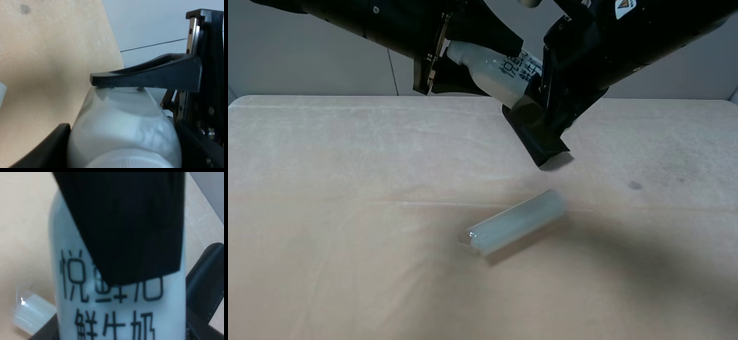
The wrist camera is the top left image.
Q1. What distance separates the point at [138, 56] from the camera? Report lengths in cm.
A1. 75.7cm.

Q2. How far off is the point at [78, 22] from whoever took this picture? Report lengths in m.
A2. 0.457m.

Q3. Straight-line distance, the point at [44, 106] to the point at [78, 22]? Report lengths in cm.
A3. 20.4cm.

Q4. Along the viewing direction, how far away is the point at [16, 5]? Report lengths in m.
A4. 0.322m.

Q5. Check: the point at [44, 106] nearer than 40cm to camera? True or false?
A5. True.

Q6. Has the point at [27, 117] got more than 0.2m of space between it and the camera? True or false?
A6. True.

